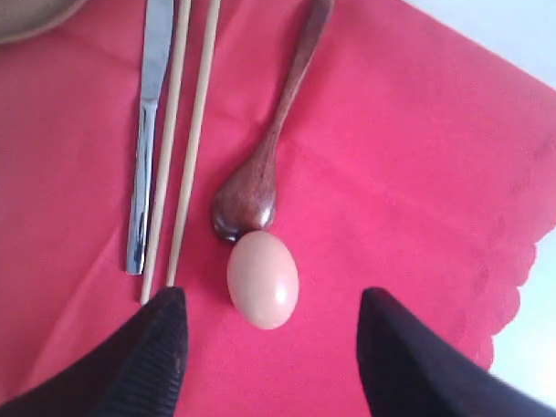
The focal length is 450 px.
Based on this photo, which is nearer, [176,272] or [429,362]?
[429,362]

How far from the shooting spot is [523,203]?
319 mm

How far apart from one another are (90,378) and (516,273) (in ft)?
1.028

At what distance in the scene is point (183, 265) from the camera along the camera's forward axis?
28.4 centimetres

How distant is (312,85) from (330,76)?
0.014 meters

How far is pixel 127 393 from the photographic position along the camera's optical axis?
0.245 feet

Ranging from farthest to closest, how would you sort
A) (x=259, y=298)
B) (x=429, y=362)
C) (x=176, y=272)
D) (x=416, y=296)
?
1. (x=416, y=296)
2. (x=176, y=272)
3. (x=259, y=298)
4. (x=429, y=362)

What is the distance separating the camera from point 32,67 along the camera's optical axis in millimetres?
275

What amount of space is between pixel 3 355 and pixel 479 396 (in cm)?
27.8

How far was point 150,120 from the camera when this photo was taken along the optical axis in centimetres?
28.4

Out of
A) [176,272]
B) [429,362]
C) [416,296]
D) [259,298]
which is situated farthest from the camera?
[416,296]

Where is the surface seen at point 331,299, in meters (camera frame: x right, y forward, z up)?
(0.035, 0.297, -0.060)

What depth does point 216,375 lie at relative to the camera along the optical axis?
284mm

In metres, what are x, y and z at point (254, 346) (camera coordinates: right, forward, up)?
(-0.015, 0.289, -0.087)

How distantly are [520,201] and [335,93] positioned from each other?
150 mm

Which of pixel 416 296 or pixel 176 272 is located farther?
pixel 416 296

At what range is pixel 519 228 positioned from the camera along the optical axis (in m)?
0.320

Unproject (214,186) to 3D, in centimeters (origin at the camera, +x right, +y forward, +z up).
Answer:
(-4.1, 28.9, 1.4)

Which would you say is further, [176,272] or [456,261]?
[456,261]

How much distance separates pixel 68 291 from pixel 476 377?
0.253 metres

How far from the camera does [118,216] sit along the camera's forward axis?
0.279m

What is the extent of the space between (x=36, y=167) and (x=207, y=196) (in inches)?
4.12

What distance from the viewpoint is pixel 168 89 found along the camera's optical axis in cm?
28.7
